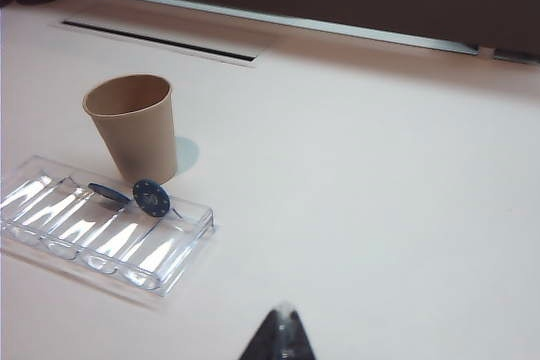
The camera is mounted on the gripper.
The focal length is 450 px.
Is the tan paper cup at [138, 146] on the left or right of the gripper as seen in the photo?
Relative to the gripper, the tan paper cup at [138, 146] is on the left.
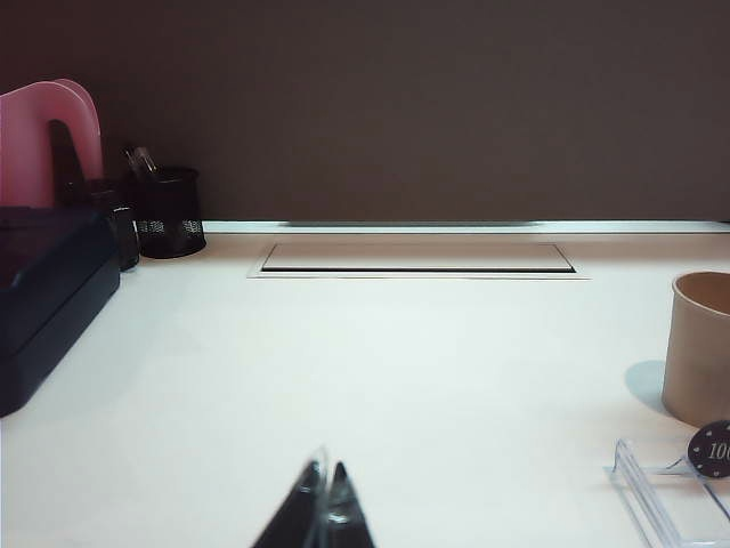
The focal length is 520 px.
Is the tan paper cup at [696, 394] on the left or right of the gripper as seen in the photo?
Relative to the gripper, the tan paper cup at [696, 394] is on the right.
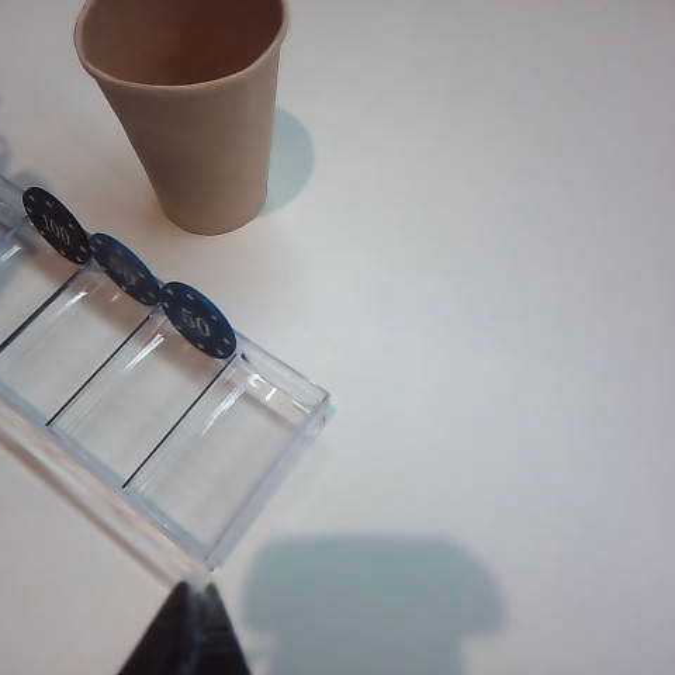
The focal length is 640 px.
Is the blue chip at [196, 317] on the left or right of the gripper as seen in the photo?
Relative to the gripper, the blue chip at [196, 317] is on the left.
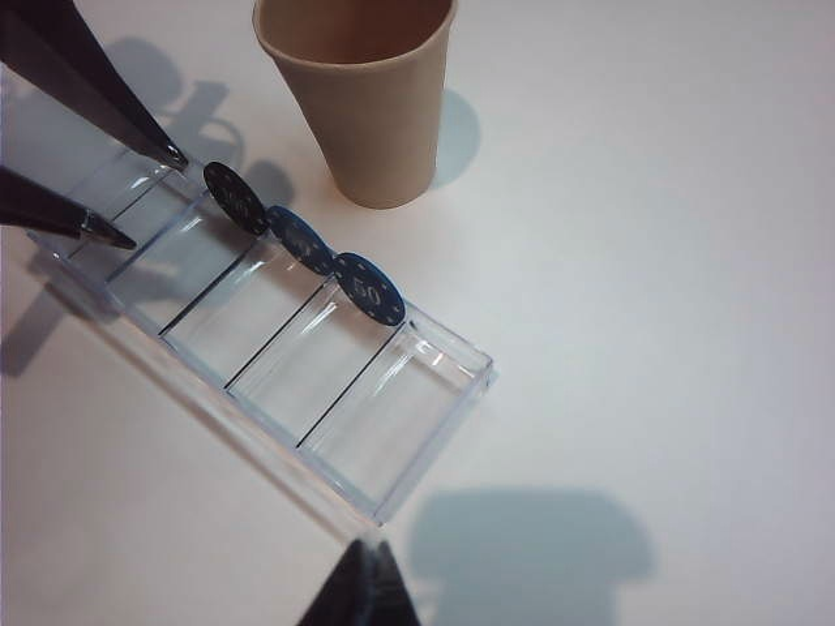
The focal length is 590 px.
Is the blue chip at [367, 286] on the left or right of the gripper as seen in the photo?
Relative to the gripper, the blue chip at [367, 286] is on the left.
